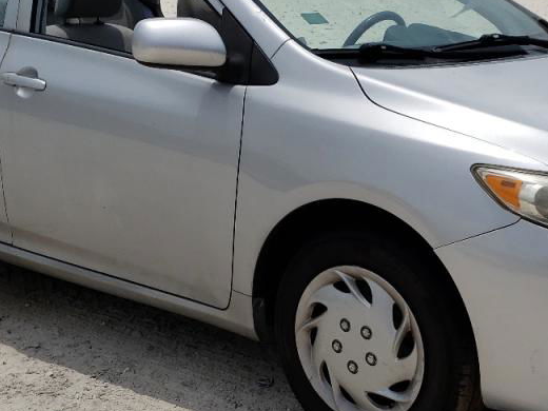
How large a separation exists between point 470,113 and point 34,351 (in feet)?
6.99

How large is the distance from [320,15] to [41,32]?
120cm

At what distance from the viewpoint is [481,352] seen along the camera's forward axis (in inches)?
126

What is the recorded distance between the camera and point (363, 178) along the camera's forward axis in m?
3.34

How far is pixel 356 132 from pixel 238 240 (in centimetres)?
59

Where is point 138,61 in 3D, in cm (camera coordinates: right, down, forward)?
(-45, -48, 386)

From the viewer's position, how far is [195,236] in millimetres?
3872

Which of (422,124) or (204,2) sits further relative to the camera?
(204,2)

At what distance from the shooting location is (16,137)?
445 centimetres

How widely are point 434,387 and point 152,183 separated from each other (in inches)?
49.6

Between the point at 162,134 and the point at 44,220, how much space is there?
768 mm

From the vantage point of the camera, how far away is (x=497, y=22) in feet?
14.3

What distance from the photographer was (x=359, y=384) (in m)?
3.51

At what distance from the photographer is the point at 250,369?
4326mm

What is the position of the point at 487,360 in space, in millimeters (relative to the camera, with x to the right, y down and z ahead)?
(602, 439, 3192)

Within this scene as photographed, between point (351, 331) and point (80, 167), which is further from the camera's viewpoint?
point (80, 167)

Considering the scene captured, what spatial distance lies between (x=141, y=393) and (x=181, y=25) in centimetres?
133

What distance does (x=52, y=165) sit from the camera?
14.2 ft

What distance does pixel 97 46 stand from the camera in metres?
4.29

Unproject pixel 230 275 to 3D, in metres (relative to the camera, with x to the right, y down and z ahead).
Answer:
(-0.14, 0.23, 3.81)
